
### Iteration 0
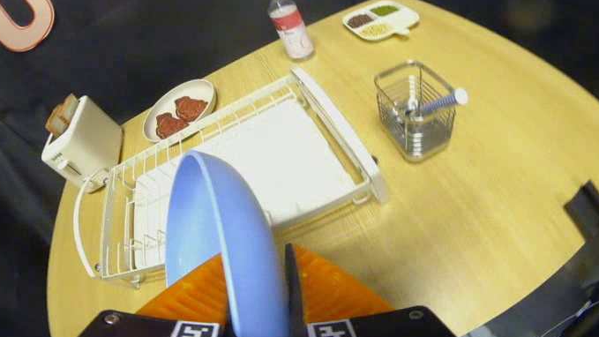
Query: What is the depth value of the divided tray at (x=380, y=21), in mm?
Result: 546
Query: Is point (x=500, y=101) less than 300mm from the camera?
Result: no
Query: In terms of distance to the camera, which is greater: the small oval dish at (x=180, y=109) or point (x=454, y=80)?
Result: small oval dish at (x=180, y=109)

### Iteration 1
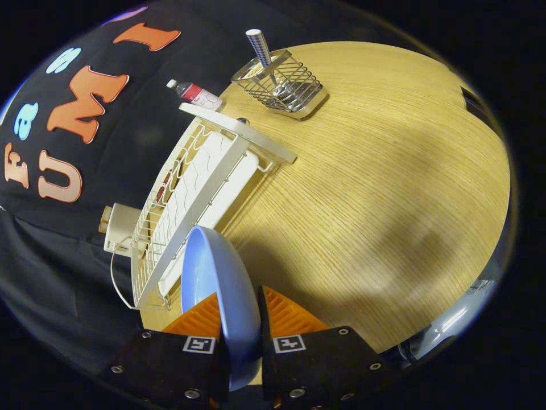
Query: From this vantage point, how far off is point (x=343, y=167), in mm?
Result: 183
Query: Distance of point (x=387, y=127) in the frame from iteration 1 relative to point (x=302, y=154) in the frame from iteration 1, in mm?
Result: 114
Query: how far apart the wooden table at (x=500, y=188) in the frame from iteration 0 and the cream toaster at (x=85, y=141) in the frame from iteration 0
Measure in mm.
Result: 723
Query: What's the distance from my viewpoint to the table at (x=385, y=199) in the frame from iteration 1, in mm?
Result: 145
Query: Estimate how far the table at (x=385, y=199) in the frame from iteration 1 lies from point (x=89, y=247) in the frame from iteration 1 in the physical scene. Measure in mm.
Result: 1192
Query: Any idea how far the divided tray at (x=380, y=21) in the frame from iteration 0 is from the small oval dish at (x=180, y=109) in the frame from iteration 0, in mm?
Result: 514
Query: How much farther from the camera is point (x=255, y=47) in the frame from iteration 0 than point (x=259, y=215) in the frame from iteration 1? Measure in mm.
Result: 509
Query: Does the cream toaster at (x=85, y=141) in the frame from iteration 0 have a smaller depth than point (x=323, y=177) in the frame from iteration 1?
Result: no
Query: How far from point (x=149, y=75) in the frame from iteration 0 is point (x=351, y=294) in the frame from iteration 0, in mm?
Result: 850
